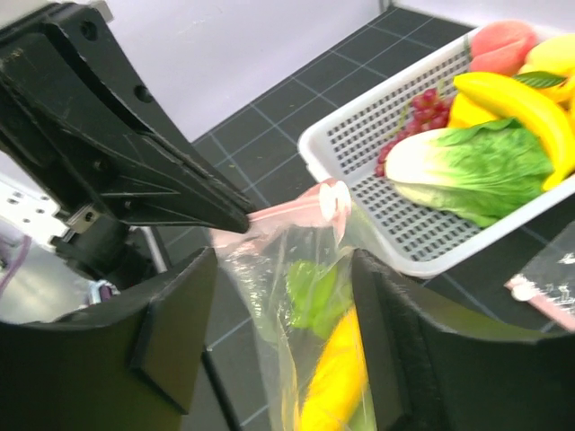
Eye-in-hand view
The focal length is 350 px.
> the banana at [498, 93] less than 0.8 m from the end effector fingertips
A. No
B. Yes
B
